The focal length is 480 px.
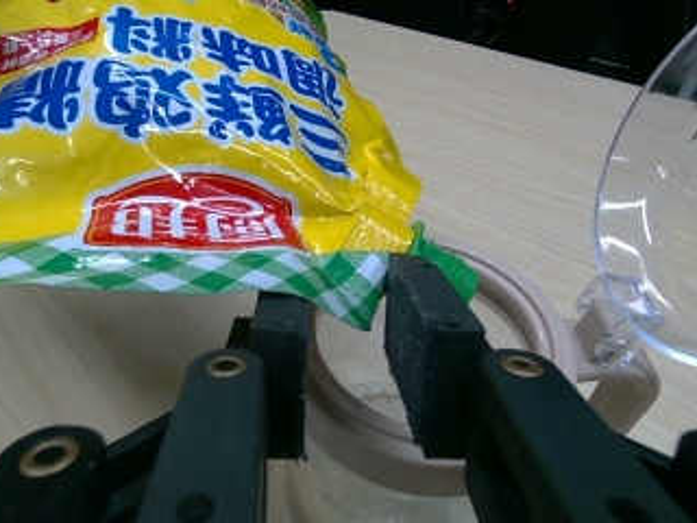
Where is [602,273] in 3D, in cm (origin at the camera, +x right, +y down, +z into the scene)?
(6.6, 0.3, 13.1)

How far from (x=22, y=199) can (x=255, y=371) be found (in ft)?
0.159

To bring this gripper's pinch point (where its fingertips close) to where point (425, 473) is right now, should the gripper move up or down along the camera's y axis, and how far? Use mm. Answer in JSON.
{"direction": "down", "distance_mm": 41}

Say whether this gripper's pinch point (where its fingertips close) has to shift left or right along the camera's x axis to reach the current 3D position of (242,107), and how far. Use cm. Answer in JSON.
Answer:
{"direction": "left", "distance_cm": 1.9}

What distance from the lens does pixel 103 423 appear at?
0.203 metres

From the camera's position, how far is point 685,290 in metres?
0.122

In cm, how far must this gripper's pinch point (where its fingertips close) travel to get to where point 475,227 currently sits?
22.6

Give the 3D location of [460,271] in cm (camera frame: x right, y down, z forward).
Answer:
(2.8, 0.2, 12.1)

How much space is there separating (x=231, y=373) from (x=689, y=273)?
0.382 feet

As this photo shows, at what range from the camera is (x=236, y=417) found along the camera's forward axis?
58 millimetres

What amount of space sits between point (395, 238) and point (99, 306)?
21.4 cm

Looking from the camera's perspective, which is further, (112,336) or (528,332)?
(112,336)

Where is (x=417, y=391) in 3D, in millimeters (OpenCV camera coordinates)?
(11, 22, 81)

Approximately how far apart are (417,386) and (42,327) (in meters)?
0.238

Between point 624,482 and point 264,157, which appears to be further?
point 264,157

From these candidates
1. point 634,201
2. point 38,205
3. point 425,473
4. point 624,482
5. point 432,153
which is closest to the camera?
point 624,482

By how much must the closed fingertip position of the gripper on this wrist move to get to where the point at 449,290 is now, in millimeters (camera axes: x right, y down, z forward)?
(19, -1, -25)

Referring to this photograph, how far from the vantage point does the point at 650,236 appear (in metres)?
0.131

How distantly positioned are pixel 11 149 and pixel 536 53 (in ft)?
6.525

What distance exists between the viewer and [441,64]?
53.6 cm

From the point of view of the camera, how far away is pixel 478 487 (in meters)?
0.074

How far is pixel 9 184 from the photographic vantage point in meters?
0.073

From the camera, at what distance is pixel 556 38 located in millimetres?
1688

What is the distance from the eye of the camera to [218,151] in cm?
8.5

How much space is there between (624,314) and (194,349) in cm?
18.8

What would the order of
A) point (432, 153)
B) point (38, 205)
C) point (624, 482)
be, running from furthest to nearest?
point (432, 153) → point (38, 205) → point (624, 482)

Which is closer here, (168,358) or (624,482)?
(624,482)
